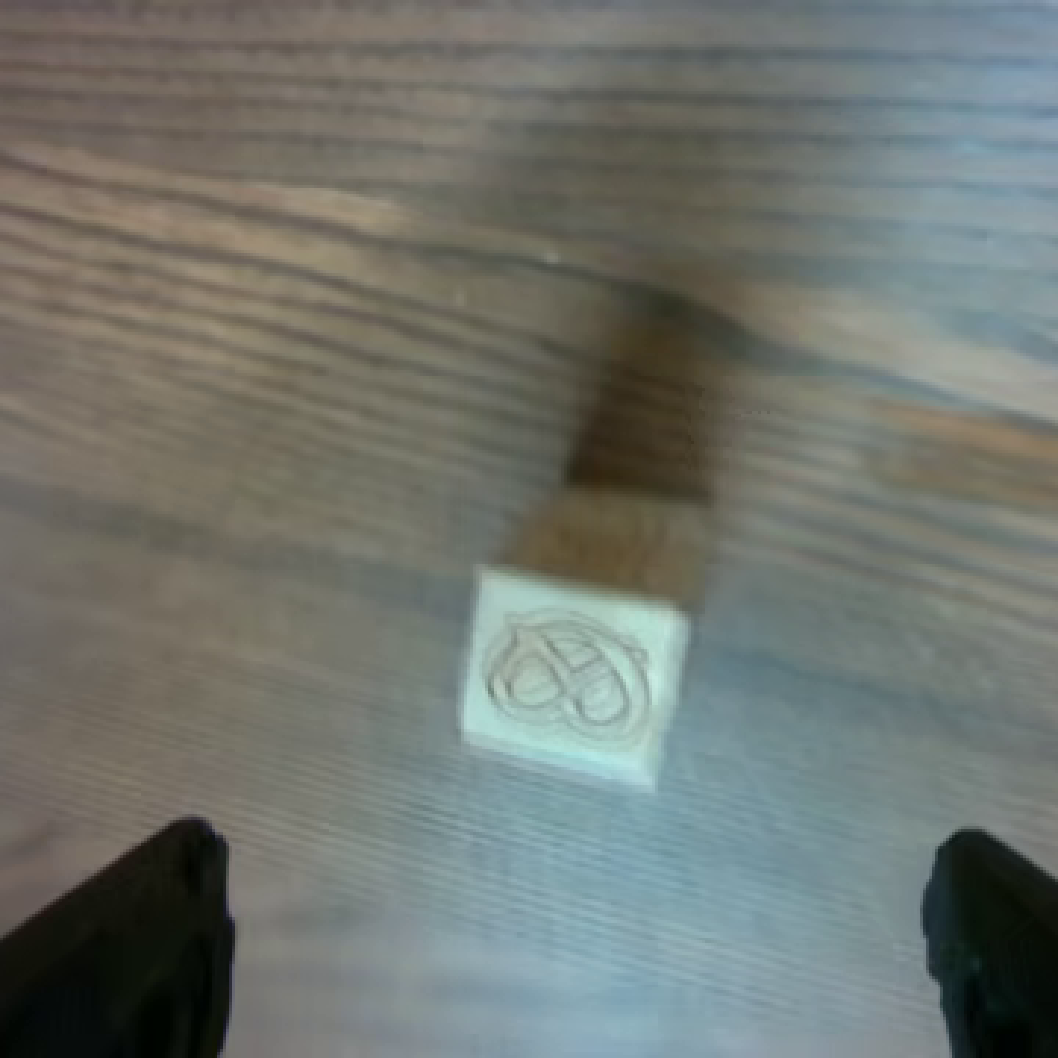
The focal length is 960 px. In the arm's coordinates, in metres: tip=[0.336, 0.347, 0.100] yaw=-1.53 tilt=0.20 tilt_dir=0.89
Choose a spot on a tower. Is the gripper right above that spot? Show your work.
Tower: pixel (574, 677)
Where the gripper would land: (646, 694)
Offset right in the picture ≈ -0.010 m
Offset up in the picture ≈ 0.001 m
Picture right, in the arm's axes = (cos(yaw), sin(yaw)) = (cos(-1.53), sin(-1.53)) = (0.041, -0.999)
Picture up, in the arm's axes = (-sin(yaw), cos(yaw)) = (0.999, 0.041)
Move = offset right × picture right + offset up × picture up = -0.010 × (0.041, -0.999) + 0.001 × (0.999, 0.041) = (0.001, 0.010) m
Goal = tip + move = (0.336, 0.347) + (0.001, 0.010) = (0.337, 0.357) m
Distance to move = √(0.001² + 0.010²) = 0.010 m
Lined up (within 0.02 m)? 0.010 < 0.02, so yes
